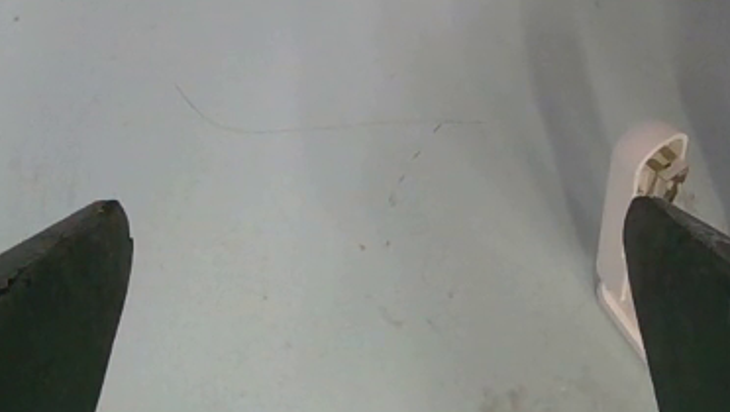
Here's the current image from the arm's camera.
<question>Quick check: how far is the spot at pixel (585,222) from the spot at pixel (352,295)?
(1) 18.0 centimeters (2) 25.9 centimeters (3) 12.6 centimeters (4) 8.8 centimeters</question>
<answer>(3) 12.6 centimeters</answer>
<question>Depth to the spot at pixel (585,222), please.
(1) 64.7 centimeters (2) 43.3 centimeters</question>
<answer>(2) 43.3 centimeters</answer>
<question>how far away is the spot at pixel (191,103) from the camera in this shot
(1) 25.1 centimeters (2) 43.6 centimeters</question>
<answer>(2) 43.6 centimeters</answer>
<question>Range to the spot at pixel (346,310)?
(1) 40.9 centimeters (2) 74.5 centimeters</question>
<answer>(1) 40.9 centimeters</answer>
